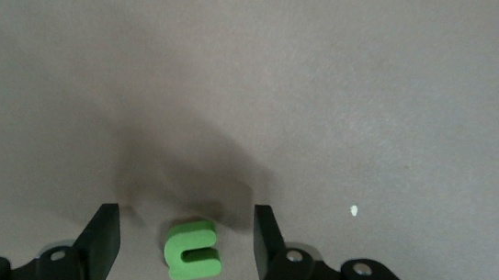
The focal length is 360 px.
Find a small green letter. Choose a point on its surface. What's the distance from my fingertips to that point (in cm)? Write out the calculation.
Where the fingertips would meet: pixel (185, 233), depth ≈ 16.4 cm
Small green letter: pixel (191, 258), depth ≈ 15.3 cm
Forward = object depth − fingertip depth = 15.3 − 16.4 = -1.1 cm
Right of the fingertips ≈ 0.3 cm
Down from the fingertips ≈ 0.6 cm
Distance = √(forward² + right² + down²) = √((-1.1)² + 0.3² + 0.6²) = 1.3 cm
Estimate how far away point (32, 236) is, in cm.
15.6
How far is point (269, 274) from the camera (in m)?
0.103
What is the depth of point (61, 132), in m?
0.148
